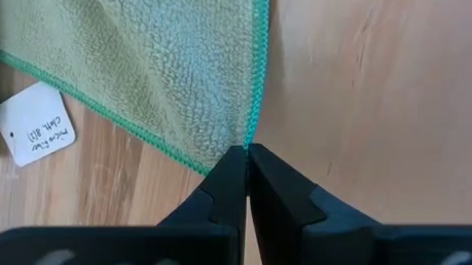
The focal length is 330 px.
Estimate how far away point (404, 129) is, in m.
0.113
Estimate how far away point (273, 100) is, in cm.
12.9
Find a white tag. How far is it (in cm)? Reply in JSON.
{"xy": [34, 123], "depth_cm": 17.6}
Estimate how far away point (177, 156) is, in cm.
13.5
